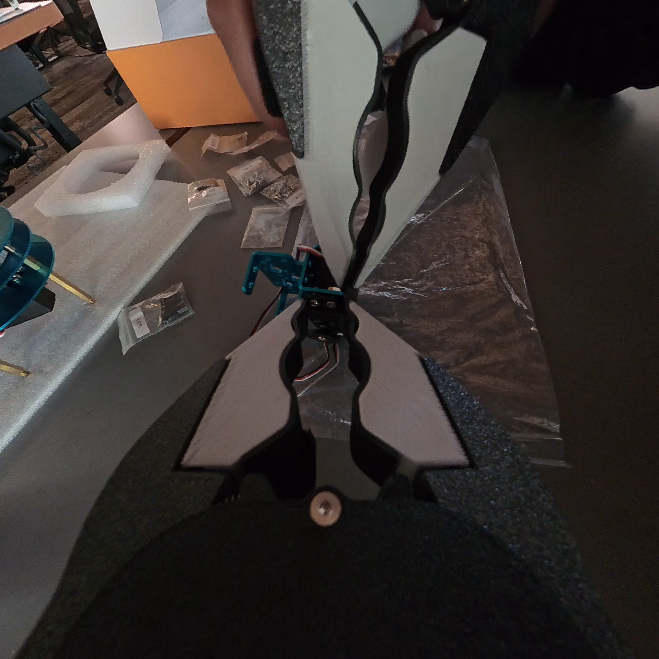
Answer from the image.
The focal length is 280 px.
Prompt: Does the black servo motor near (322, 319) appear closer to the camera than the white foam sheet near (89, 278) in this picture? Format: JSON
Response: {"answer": true}

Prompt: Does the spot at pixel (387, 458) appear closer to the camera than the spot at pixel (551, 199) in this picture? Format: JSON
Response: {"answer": true}

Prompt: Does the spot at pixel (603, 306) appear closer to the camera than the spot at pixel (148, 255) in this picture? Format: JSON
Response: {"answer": true}

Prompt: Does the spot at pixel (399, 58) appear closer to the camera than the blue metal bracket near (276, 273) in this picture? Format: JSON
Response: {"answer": true}

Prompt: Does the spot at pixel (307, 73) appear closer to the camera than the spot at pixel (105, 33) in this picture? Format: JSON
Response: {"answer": true}

